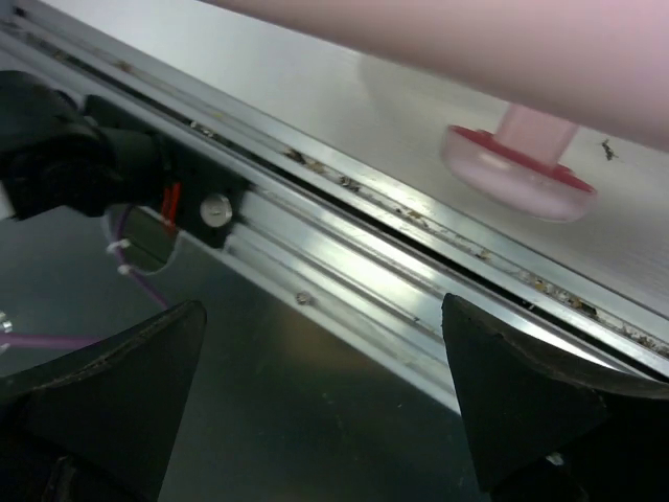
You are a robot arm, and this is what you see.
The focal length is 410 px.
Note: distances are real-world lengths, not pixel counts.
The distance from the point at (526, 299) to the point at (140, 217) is 13.7 inches.
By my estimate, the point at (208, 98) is 13.7 inches from the camera.
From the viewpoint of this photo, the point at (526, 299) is 10.7 inches away.
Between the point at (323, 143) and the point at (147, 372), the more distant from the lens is the point at (323, 143).
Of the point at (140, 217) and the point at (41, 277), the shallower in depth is the point at (140, 217).
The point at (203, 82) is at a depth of 13.7 inches.
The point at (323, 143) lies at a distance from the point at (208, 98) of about 4.5 inches.
